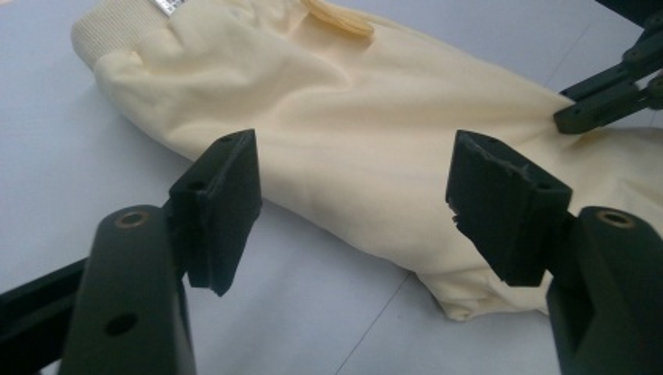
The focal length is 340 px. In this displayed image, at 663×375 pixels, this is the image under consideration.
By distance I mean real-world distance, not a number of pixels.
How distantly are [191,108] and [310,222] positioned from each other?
88 millimetres

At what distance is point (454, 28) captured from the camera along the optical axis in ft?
0.990

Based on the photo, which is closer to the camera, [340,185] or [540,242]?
[540,242]

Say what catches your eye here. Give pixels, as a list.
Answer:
- waistband [118,35]
- small yellow tag [338,16]

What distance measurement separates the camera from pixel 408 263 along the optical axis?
0.170m

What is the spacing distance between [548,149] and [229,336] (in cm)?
21.8

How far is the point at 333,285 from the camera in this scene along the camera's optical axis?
17.6 centimetres

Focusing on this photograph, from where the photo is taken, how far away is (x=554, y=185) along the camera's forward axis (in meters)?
0.077

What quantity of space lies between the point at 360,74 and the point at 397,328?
5.83 inches

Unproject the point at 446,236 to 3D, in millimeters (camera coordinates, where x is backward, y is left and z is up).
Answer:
(-167, -58, -25)

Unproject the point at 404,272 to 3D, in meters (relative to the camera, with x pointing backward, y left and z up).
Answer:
(-0.187, -0.041, -0.048)

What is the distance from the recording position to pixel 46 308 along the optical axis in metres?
0.066

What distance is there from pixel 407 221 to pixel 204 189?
0.372 ft

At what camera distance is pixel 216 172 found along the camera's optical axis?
82mm

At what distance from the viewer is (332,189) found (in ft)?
0.553

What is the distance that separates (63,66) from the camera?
205mm

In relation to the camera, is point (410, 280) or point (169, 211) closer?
point (169, 211)

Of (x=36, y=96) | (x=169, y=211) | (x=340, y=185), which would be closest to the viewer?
(x=169, y=211)
